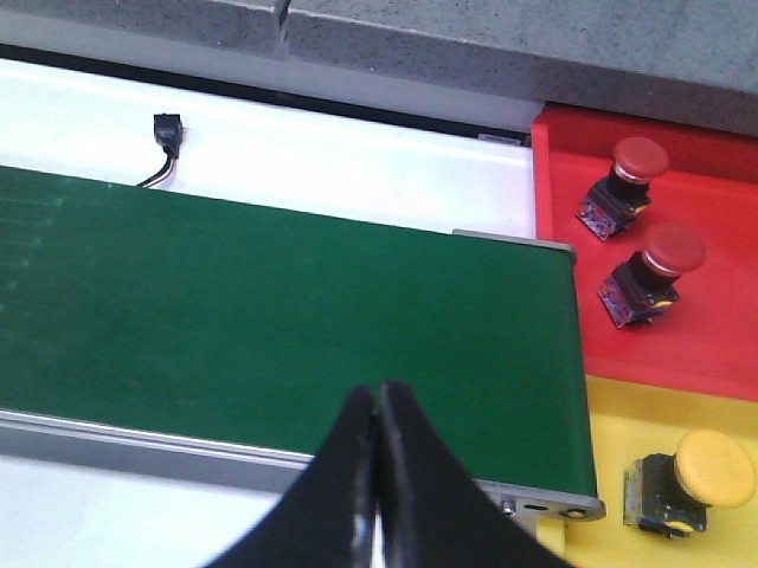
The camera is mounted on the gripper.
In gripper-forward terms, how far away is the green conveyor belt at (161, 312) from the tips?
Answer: 18.6 centimeters.
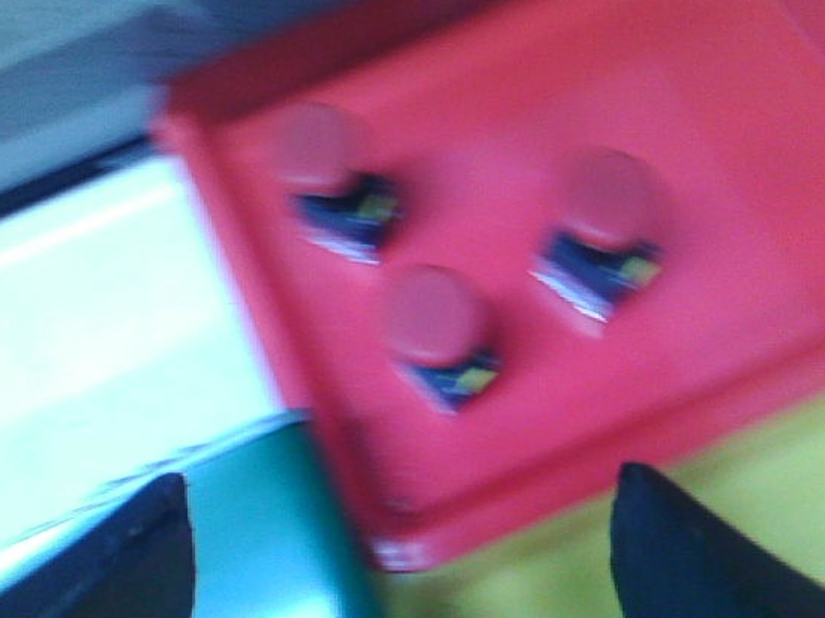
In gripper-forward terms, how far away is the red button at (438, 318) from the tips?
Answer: 14.7 centimeters.
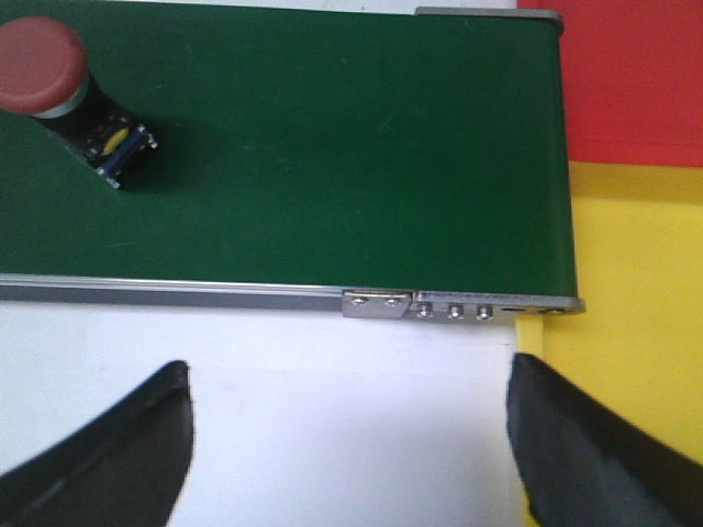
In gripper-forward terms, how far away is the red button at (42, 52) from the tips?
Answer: 10.2 centimeters.
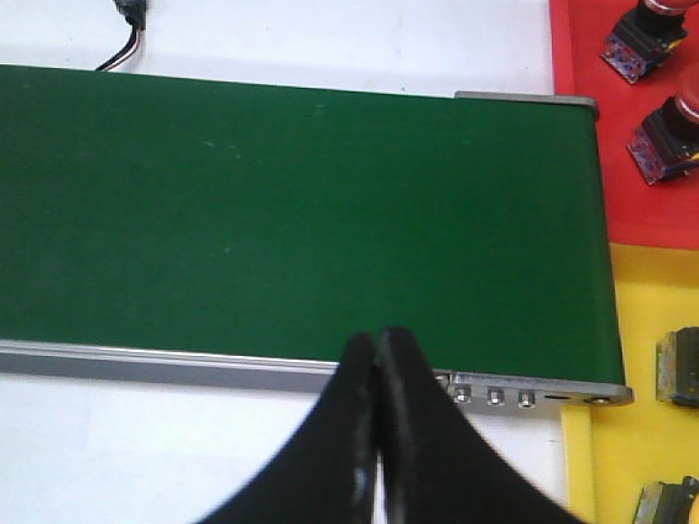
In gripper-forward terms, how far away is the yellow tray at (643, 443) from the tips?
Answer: 15.9 centimeters.
